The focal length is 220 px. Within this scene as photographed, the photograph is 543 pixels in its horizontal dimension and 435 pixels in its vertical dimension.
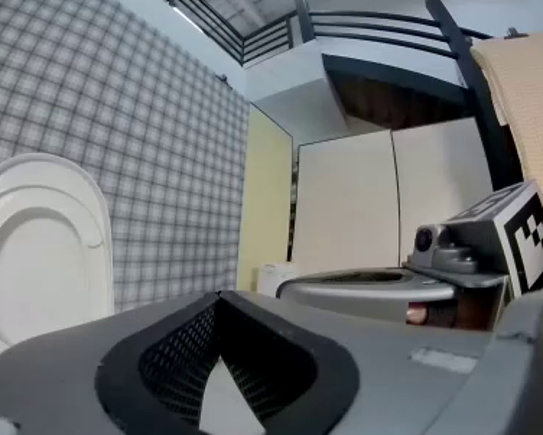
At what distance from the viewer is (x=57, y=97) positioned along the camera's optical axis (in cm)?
41.2

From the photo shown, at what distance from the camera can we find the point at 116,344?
6.1 cm

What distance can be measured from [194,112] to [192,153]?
22.9 cm

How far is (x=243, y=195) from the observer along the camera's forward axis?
4.465ft

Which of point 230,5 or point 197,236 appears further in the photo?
point 230,5

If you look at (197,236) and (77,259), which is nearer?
(77,259)

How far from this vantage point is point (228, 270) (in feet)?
4.171

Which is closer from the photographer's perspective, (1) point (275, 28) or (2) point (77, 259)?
(2) point (77, 259)

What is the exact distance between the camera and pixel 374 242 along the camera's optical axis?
5.470 feet

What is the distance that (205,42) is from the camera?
194.2 cm

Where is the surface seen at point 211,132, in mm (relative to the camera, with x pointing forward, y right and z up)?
(1088, -312, 461)

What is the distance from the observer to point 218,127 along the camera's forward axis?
1.140 meters

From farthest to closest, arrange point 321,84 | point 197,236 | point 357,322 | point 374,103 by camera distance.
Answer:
point 374,103 → point 321,84 → point 197,236 → point 357,322

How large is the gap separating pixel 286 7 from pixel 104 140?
16.541 feet

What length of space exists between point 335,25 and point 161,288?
318.7 centimetres

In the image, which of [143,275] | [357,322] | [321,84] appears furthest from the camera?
[321,84]

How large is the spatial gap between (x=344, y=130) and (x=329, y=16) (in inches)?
61.07

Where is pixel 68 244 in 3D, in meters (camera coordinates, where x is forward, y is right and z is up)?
(0.379, -0.466, -0.090)

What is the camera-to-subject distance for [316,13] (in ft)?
7.346

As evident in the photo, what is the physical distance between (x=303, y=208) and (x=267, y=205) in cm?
47.3

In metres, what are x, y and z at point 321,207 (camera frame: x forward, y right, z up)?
(1.905, 0.422, 0.080)

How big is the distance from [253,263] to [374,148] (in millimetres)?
1337

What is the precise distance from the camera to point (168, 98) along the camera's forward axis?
0.820 metres
